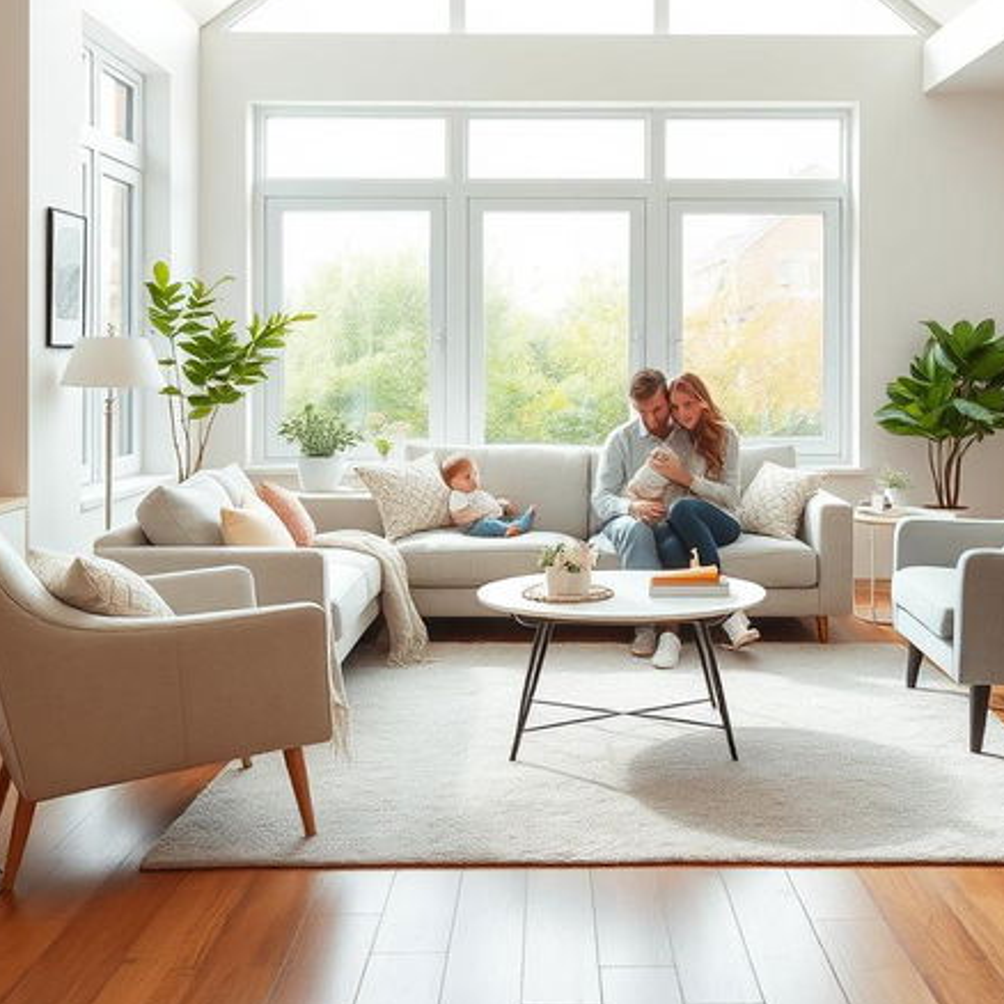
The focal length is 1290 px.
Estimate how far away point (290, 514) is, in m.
4.87
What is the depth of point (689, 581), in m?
4.01
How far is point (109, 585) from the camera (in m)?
2.99
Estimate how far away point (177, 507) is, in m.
4.18
